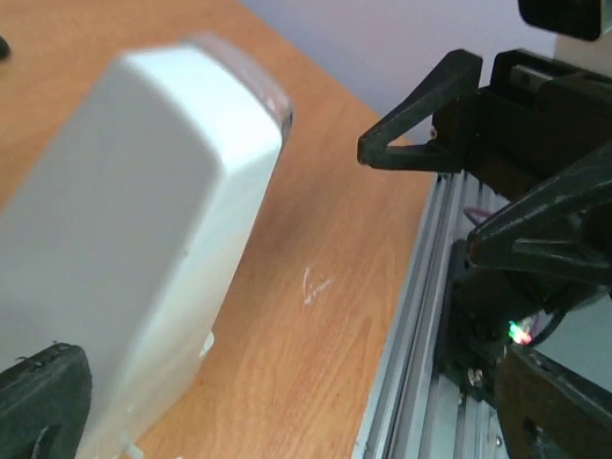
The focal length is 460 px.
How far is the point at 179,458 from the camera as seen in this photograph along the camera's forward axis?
9.54 inches

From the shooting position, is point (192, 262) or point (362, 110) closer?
point (192, 262)

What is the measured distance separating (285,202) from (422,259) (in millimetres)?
168

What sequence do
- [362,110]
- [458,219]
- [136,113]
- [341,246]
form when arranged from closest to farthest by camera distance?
[136,113] → [341,246] → [458,219] → [362,110]

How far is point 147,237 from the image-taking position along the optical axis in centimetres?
11.3

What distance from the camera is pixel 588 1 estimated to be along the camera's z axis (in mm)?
172

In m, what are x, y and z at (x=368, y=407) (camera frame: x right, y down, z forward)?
(0.044, 0.128, 0.332)

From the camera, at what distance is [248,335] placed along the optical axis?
0.31 m

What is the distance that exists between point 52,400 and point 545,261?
170 mm

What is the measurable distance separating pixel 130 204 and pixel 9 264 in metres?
0.04

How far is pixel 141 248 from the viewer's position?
11.5 cm

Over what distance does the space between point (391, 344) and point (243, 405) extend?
0.15 metres

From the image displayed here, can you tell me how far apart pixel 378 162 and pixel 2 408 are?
0.19m

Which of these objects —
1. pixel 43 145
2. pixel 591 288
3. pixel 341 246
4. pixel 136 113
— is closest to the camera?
pixel 136 113

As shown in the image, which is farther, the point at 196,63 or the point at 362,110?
the point at 362,110

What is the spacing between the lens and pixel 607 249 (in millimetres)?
184

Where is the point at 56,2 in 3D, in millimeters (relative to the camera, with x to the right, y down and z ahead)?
(-239, -217, 413)

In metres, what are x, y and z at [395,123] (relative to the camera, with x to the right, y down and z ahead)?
(0.044, -0.052, 0.221)

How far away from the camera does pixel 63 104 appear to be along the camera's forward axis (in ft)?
1.13

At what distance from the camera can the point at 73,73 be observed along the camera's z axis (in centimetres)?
37.0

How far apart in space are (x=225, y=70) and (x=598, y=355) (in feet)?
2.05

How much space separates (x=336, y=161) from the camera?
0.52m

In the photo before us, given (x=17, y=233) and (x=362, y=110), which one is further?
(x=362, y=110)
